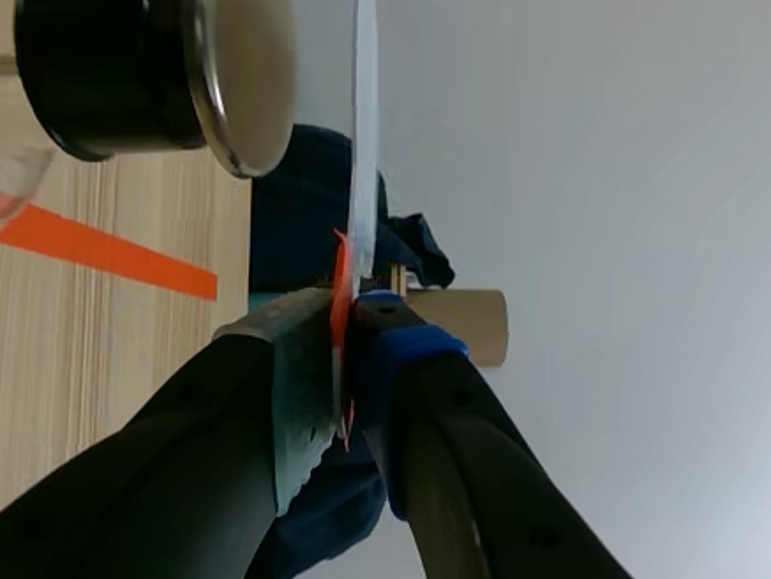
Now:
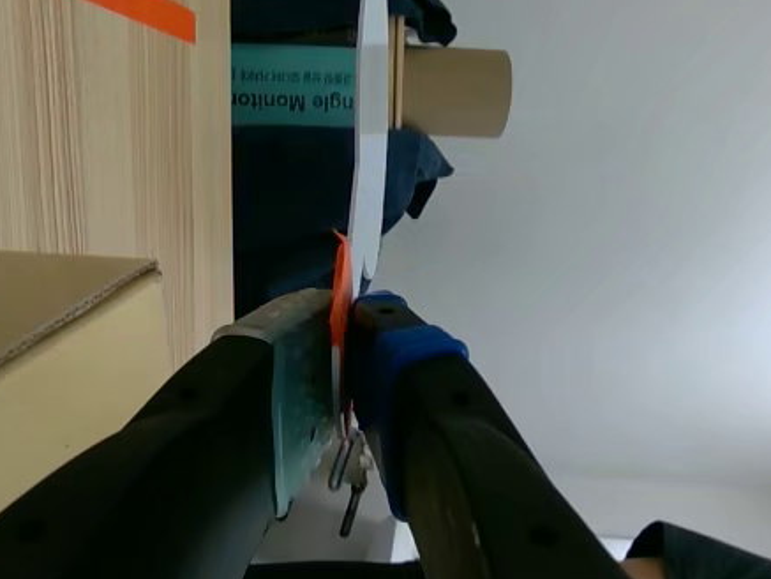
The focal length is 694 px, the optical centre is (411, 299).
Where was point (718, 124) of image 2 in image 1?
[715, 340]
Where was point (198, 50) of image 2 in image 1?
[218, 305]
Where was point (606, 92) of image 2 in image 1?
[602, 315]
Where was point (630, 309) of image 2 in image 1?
[654, 527]
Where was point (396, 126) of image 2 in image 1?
hidden
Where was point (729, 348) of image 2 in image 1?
[765, 566]
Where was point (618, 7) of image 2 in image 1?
[605, 241]
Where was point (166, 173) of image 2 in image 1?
hidden
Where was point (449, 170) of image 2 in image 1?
hidden
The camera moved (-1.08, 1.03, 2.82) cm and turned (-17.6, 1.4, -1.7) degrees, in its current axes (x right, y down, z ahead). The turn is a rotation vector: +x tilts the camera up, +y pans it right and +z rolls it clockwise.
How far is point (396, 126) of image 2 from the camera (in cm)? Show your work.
Same point in image 1: hidden, so can't triangulate
Depth by eye ≈ 58.7 cm
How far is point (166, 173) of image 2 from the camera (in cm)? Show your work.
Same point in image 1: hidden, so can't triangulate
Depth by eye ≈ 40.9 cm
